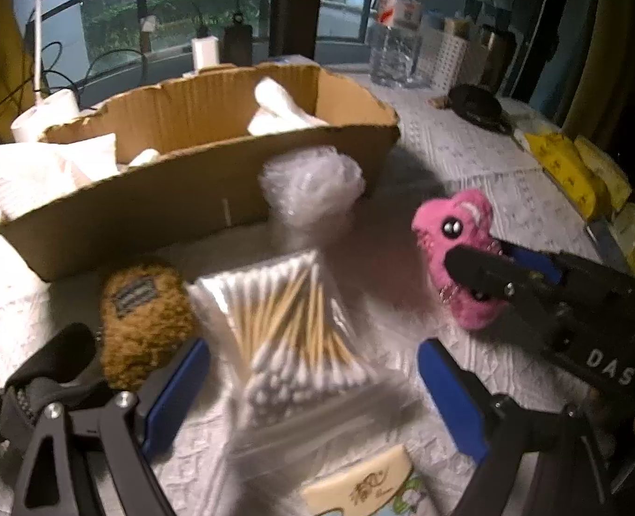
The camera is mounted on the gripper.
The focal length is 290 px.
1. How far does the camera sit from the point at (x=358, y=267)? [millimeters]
Around 173 mm.
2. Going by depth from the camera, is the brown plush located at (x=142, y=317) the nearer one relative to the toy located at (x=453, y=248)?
yes
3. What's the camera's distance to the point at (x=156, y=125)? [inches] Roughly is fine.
That's 8 in.
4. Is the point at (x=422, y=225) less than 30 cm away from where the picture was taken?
yes
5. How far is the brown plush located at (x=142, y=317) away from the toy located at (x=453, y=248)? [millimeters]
Estimated: 150 mm.
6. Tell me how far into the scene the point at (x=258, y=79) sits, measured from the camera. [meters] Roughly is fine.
Roughly 0.21 m from the viewpoint.
